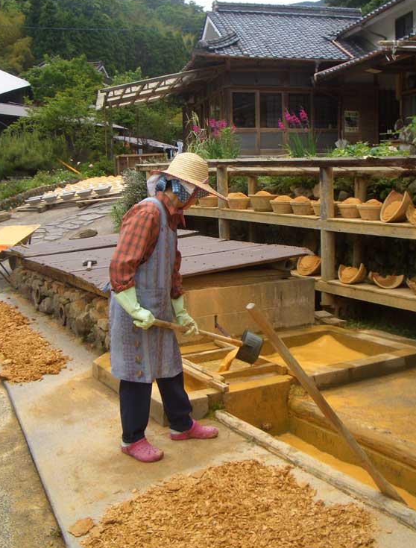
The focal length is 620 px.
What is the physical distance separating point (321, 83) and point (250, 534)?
1722cm

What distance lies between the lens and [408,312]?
7.49m

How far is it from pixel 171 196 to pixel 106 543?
75.1 inches

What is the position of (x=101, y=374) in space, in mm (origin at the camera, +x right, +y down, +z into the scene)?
(-911, 857, 5311)

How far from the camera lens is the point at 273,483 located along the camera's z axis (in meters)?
3.27

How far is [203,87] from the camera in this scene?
803 inches

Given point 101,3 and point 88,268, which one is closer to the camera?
point 88,268

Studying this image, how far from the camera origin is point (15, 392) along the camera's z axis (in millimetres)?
5167

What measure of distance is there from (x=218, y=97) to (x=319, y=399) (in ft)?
55.7

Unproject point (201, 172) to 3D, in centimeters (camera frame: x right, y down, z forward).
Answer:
(-4, -60, 371)

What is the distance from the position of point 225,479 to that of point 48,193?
17958 millimetres

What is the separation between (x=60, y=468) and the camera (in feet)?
12.0

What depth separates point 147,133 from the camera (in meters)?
33.9

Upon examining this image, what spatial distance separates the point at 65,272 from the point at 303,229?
11.5ft

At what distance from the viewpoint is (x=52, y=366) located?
5789mm

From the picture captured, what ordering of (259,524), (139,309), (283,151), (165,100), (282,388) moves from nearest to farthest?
(259,524) → (139,309) → (282,388) → (283,151) → (165,100)

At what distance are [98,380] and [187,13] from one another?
220ft

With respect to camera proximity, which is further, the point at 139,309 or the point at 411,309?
the point at 411,309

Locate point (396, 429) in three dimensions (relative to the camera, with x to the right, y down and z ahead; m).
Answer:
(1.31, 1.08, 4.34)

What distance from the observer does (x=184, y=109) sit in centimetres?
2392

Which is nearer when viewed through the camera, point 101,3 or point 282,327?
point 282,327

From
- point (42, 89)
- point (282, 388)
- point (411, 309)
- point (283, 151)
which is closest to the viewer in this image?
point (282, 388)

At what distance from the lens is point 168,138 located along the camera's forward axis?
34.7 m
